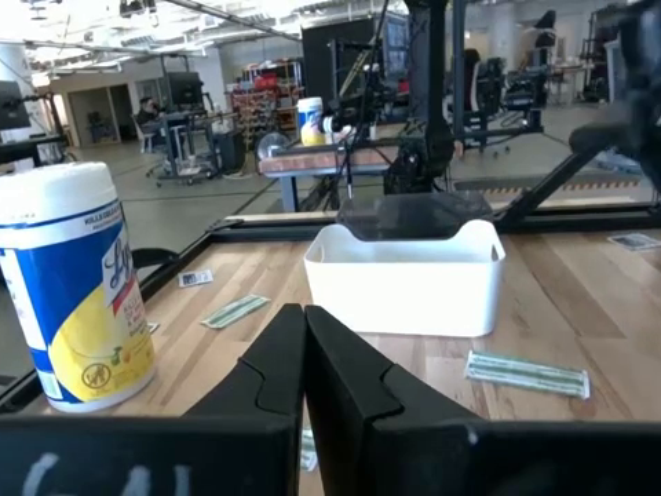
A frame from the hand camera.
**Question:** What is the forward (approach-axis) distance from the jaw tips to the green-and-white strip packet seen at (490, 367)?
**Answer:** That'd be 23.1 centimetres.

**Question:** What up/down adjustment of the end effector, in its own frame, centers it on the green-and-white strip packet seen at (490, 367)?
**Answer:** Go 16.9 centimetres down.

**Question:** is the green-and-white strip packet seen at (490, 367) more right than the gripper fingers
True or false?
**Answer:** true

